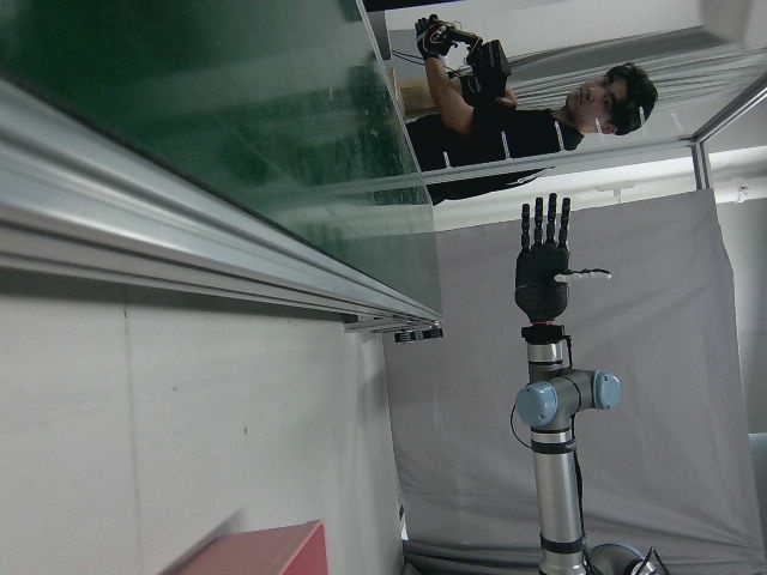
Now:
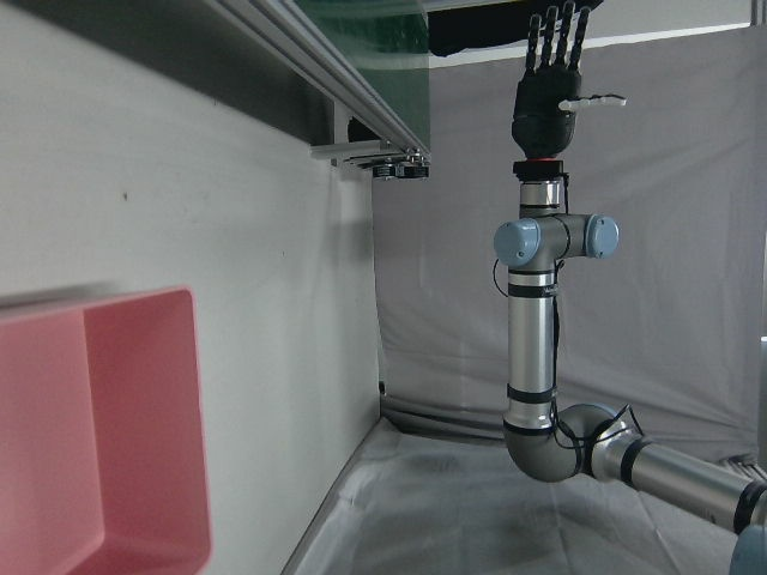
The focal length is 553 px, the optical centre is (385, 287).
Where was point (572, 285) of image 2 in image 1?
[575, 420]
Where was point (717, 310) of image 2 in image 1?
[708, 436]
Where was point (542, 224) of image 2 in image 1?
[556, 386]
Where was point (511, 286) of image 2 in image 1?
[534, 443]
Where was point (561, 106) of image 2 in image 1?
[556, 278]
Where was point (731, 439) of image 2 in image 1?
[740, 558]
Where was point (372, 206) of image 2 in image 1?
[383, 355]
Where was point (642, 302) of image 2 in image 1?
[641, 432]
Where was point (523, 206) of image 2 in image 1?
[531, 363]
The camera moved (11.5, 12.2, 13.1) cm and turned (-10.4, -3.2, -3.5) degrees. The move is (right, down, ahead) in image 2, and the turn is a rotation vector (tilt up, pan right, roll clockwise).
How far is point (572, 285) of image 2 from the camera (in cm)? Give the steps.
Same point in image 1: (575, 420)
Lens distortion: small
Corrected for the turn = (575, 420) rotated by (10.4, 3.2, 3.5) degrees = (599, 331)
Disparity in y = 331 - 285 = 46 px
Pixels from centre = 331 - 287 = 44 px
Depth = (focal length * move down - pixels from centre * move ahead) / disparity = (553 * 12.2 - 44 * 13.1) / 46 = (6746.6 - 576.4) / 46 = 6170.2 / 46 = 134.1 cm
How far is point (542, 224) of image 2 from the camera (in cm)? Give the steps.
Same point in image 1: (556, 386)
Lens distortion: small
Corrected for the turn = (556, 386) rotated by (10.4, 3.2, 3.5) degrees = (584, 297)
Disparity in y = 297 - 224 = 73 px
Pixels from centre = 297 - 287 = 10 px
Depth = (focal length * move down - pixels from centre * move ahead) / disparity = (553 * 12.2 - 10 * 13.1) / 73 = (6746.6 - 131) / 73 = 6615.6 / 73 = 90.6 cm
